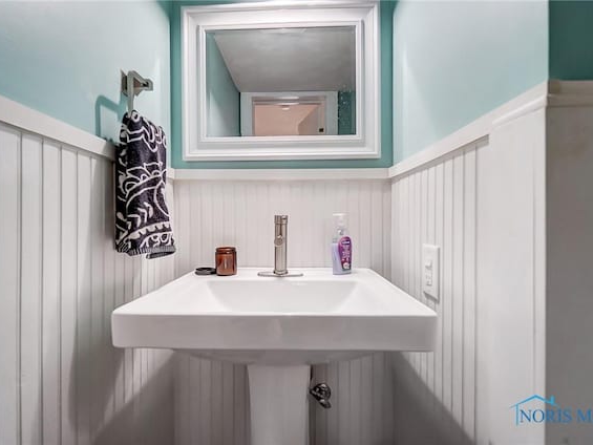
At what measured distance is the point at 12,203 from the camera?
0.54m

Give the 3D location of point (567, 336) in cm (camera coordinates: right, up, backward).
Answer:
(37, -15, -46)

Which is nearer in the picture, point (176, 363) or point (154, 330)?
point (154, 330)

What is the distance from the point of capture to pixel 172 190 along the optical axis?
1.19 metres

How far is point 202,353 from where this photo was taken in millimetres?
640

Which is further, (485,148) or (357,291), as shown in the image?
(357,291)

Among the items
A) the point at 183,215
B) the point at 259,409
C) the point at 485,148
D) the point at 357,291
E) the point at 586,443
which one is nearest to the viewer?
the point at 586,443

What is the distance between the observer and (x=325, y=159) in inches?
46.7

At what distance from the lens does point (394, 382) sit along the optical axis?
1.18 m

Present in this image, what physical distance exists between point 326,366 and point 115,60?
1131 millimetres

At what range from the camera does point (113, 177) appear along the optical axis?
2.75ft

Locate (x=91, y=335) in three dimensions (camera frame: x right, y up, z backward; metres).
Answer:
(-0.47, -0.26, -0.76)

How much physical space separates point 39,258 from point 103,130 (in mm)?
343

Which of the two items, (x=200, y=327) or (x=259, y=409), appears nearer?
(x=200, y=327)

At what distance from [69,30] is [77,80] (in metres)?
0.09

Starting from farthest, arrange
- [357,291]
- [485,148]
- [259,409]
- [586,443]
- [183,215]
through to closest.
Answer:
[183,215] → [357,291] → [259,409] → [485,148] → [586,443]

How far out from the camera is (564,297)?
465 mm

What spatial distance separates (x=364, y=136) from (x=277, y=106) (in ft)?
1.08

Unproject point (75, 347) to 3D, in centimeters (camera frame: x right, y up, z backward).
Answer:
(-47, -27, -70)

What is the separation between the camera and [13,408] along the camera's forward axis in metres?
0.55

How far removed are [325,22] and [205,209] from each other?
79 centimetres

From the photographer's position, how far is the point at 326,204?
1186 mm

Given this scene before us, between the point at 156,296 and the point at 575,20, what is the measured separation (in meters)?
0.88
